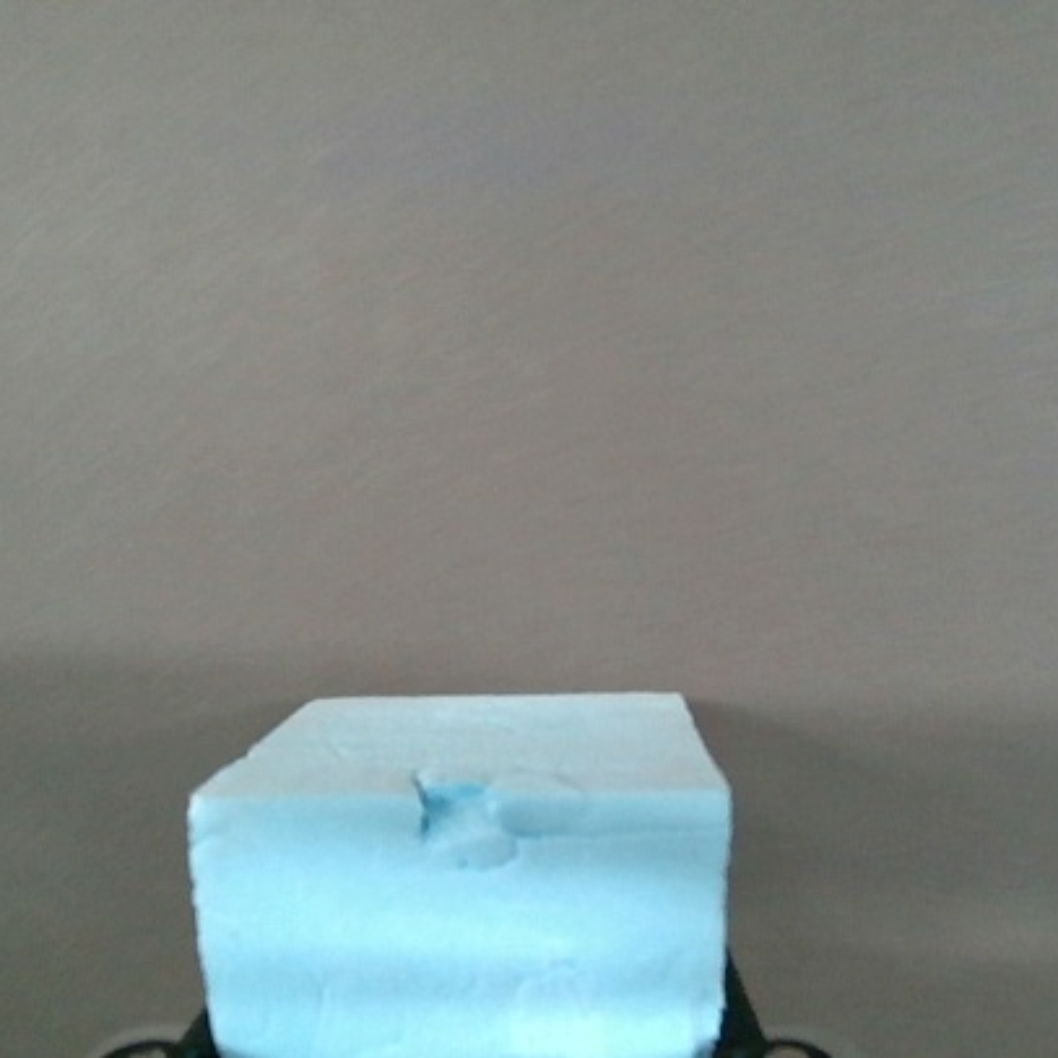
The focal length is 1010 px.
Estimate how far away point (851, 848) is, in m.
0.183
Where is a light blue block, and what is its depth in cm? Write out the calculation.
Location: (464, 895)
Opposite edges: (204, 970), (721, 970)
Apparent size = 721 - 204 = 517 px
Physical size: about 5.7 cm
Depth = focal length * physical size / apparent size = 1010 * 5.7 / 517 = 11.1 cm
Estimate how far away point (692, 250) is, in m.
0.172
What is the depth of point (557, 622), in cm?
18.1
